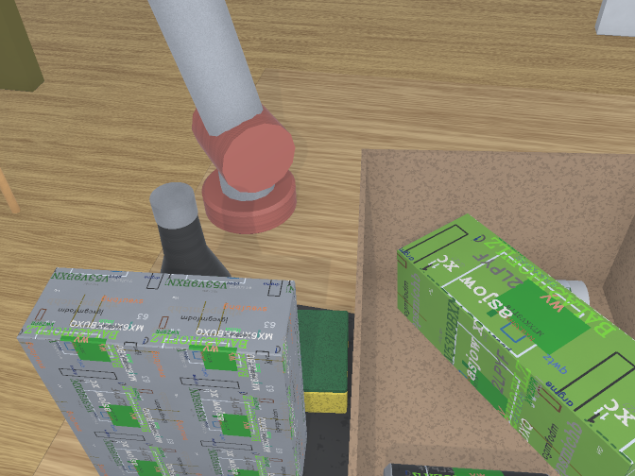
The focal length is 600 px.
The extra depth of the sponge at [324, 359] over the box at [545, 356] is 0.16 m.
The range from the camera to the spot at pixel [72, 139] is 2.28 m.
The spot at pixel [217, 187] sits 0.73 m from the camera.
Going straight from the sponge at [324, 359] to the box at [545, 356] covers 0.21 m.
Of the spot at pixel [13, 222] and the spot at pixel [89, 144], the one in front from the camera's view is the spot at pixel [13, 222].
